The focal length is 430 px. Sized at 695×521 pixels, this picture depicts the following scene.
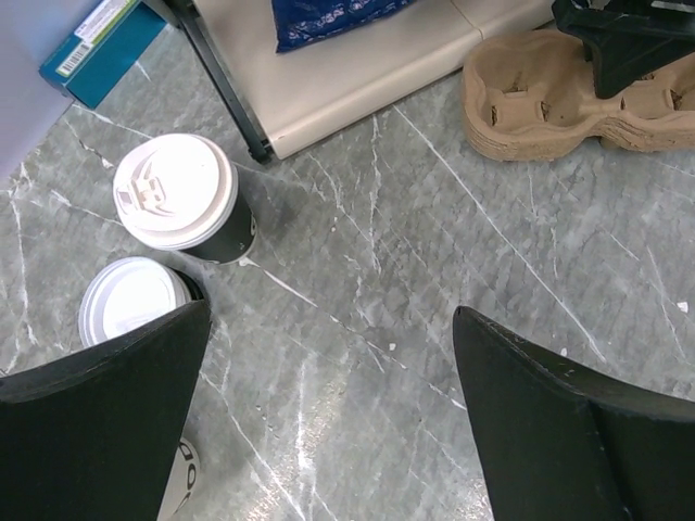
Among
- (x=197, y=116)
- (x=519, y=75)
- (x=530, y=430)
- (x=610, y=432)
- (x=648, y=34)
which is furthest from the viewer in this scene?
(x=197, y=116)

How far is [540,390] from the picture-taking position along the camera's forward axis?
82 mm

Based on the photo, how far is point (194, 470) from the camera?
355 mm

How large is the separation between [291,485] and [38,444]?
0.32 m

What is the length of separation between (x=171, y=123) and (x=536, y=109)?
1.219 feet

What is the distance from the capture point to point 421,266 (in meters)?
0.39

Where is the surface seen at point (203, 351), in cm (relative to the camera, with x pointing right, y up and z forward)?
(-4.9, -3.0, 14.6)

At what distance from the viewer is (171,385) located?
11.8 cm

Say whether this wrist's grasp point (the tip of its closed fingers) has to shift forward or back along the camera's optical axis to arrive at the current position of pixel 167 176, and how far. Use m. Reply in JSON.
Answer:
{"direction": "forward", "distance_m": 0.157}

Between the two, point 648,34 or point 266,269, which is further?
point 266,269

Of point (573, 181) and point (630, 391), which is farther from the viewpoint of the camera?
point (573, 181)

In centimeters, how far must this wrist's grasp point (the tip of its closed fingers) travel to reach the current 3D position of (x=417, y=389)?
23.7

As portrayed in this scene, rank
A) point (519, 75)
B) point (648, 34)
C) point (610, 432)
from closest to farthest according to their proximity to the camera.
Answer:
point (610, 432) < point (648, 34) < point (519, 75)

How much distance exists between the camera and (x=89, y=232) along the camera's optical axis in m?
0.43

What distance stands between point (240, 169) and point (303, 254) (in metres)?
0.12

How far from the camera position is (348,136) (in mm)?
428

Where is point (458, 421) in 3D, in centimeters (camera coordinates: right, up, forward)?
(9.3, -13.1, 34.9)

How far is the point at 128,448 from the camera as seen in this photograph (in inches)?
3.76

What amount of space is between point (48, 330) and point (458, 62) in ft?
1.58

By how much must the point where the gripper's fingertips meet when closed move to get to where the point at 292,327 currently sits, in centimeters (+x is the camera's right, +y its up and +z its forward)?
(-4.2, -4.0, 23.6)

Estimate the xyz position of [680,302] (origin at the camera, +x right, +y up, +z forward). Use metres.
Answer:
(0.280, -0.033, 0.352)

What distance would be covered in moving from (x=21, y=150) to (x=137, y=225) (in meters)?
0.29

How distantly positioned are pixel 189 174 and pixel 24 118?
11.91 inches

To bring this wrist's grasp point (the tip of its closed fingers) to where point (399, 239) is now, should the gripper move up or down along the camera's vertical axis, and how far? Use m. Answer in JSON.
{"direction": "up", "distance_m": 0.040}

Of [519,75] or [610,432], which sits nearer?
[610,432]

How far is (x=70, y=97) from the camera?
0.47m

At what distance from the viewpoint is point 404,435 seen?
1.150 feet
